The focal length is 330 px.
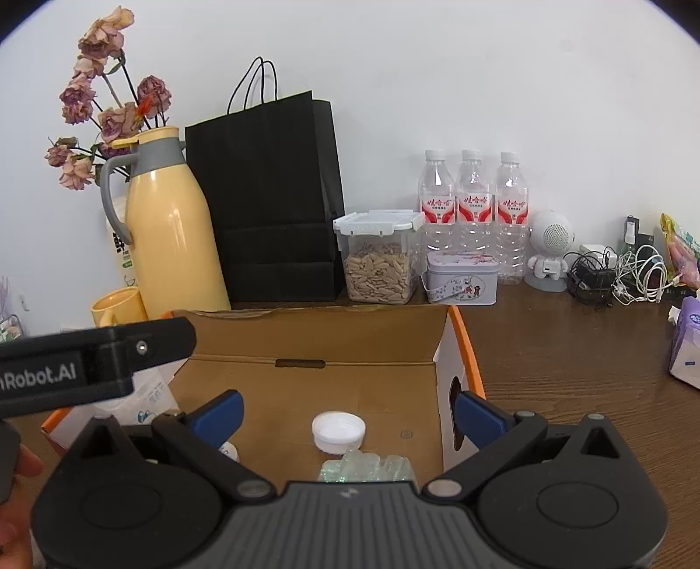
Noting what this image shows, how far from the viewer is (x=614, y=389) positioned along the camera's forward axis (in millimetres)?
253

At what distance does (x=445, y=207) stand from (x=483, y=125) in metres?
0.171

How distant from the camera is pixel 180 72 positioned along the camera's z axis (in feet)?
1.574

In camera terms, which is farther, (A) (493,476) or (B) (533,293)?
(B) (533,293)

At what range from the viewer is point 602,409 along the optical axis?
23.5cm

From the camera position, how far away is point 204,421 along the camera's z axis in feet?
0.323

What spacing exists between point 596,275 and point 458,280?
10.61 inches

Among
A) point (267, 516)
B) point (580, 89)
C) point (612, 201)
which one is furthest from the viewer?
point (612, 201)

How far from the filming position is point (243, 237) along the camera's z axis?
51.3 cm

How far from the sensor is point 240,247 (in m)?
0.521

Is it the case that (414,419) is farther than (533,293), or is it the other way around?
(533,293)

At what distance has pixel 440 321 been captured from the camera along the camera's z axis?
0.313 metres

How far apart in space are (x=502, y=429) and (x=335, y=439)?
16.2cm

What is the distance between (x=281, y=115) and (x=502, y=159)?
357 mm

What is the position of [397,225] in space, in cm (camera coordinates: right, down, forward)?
(6.2, -12.0, 42.0)

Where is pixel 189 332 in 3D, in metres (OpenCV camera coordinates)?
(-0.074, 0.008, 0.137)

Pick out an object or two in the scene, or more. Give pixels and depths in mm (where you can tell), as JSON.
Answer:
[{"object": "table", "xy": [560, 350], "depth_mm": 332}, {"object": "white bottle cap", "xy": [338, 431], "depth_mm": 236}, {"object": "crinkled clear bottle", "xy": [368, 467]}]

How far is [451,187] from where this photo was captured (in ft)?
1.583
